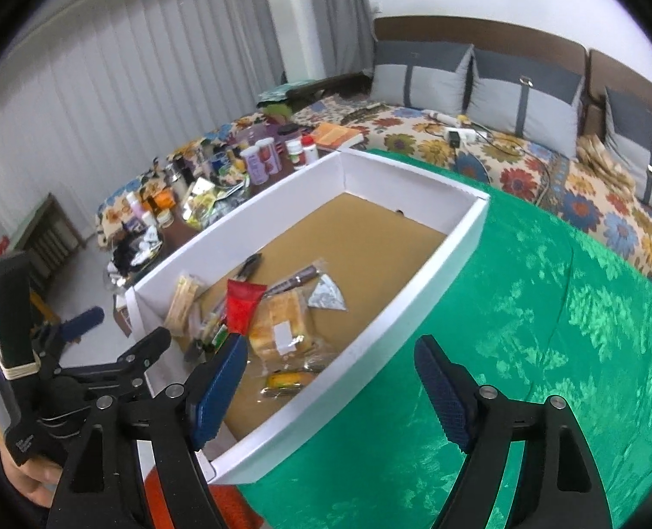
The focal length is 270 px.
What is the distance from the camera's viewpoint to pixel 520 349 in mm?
265

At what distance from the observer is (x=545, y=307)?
292mm

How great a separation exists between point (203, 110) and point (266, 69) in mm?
875

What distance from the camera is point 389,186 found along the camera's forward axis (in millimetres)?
461

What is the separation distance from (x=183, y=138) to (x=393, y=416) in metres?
3.05

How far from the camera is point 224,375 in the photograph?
93mm

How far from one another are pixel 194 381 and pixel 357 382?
8.20 inches

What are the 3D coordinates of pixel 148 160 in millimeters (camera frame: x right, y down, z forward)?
(-1886, -1112, 2207)

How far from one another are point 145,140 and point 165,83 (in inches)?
24.91

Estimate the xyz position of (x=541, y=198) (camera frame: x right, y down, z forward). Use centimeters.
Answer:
(65.7, -20.3, 59.5)

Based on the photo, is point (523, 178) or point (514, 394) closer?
point (514, 394)

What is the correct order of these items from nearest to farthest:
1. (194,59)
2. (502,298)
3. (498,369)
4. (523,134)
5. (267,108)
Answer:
(498,369)
(502,298)
(523,134)
(267,108)
(194,59)

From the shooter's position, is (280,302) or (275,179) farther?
(275,179)

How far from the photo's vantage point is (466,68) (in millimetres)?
906

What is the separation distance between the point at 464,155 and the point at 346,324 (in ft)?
2.47

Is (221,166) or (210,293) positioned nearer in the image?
(210,293)

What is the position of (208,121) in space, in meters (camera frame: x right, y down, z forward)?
(-1.289, -1.572, 2.402)

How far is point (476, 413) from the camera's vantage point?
0.224 ft

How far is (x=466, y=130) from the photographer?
797 millimetres

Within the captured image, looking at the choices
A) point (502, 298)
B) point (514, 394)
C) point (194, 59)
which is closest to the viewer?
point (514, 394)

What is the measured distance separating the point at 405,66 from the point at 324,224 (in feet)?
3.90

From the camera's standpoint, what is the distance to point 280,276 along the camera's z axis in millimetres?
424

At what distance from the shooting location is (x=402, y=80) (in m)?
1.10
